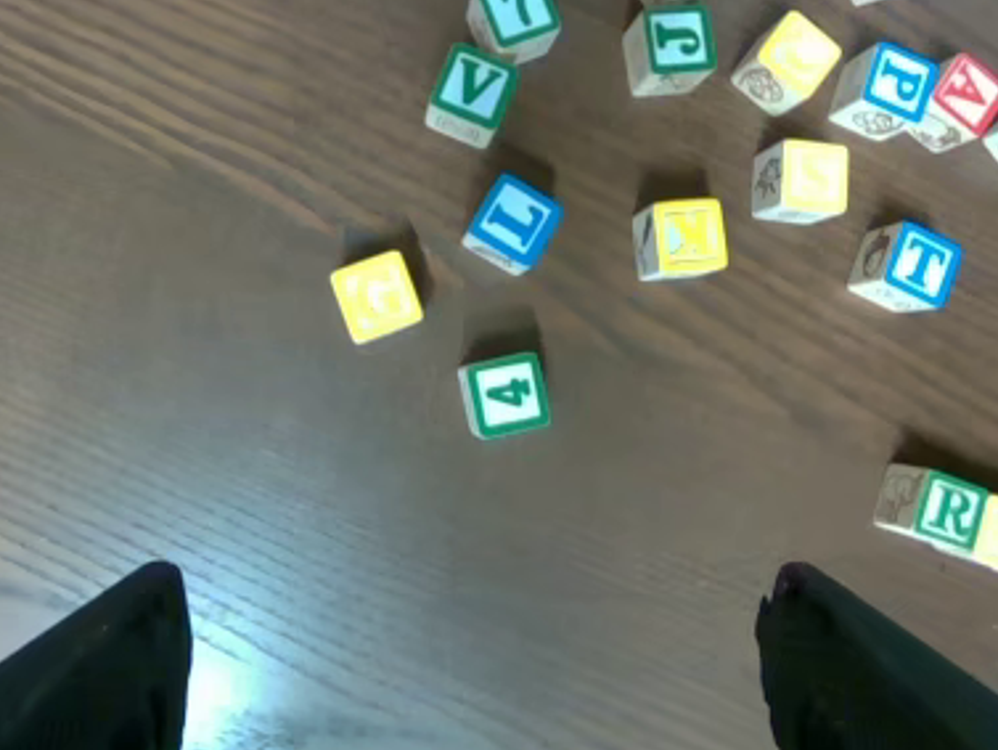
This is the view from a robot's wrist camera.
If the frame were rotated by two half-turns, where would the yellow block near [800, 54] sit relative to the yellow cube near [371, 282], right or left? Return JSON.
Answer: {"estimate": "right"}
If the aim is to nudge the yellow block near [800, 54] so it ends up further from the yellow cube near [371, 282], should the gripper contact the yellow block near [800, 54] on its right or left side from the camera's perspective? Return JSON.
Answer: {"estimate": "left"}
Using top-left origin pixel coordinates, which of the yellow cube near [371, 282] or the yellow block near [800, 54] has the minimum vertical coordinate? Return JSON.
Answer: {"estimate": "the yellow block"}
